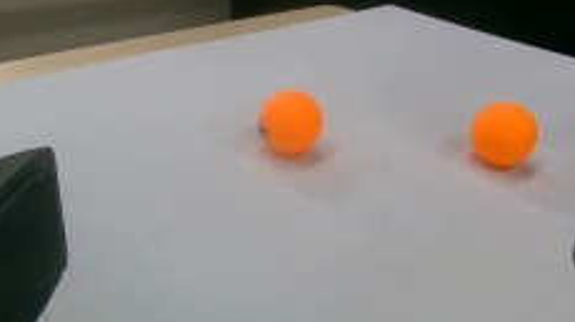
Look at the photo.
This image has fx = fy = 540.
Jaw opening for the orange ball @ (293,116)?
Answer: around 3.8 cm
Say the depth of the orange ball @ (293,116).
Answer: around 32.4 cm
